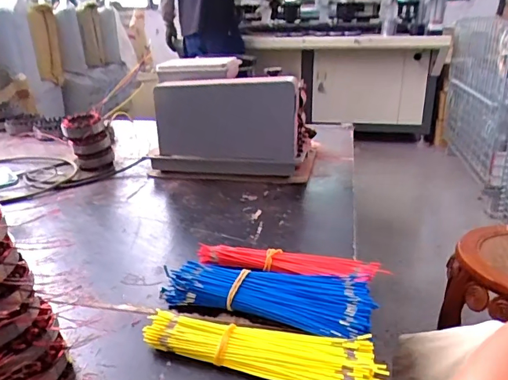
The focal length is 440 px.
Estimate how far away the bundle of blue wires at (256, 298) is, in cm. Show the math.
Edge pixels: (161, 288), (375, 307)
Real span ≈ 26.5 cm
Span in pixels = √((375 − 161)² + (307 − 288)²) = 215 px
Depth = focal length × real span ÷ span in pixels = 440 × 26.5 ÷ 215 = 54.2 cm
